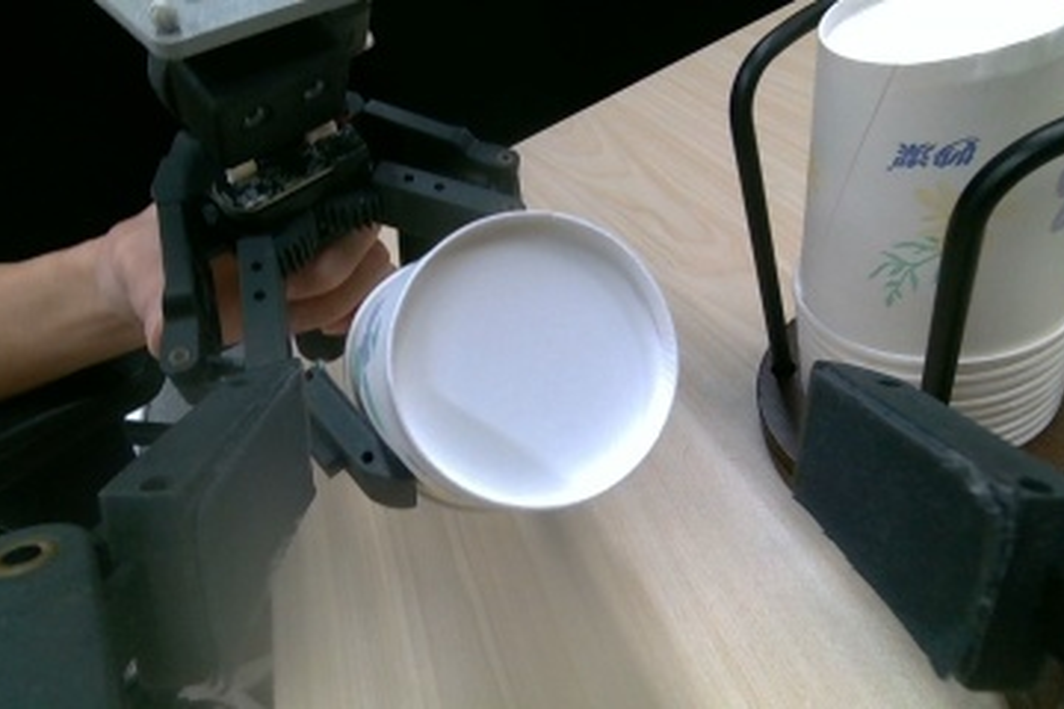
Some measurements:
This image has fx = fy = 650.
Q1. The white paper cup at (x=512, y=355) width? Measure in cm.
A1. approx. 5.6 cm

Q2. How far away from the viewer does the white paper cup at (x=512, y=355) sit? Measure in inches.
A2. approx. 4.6 in

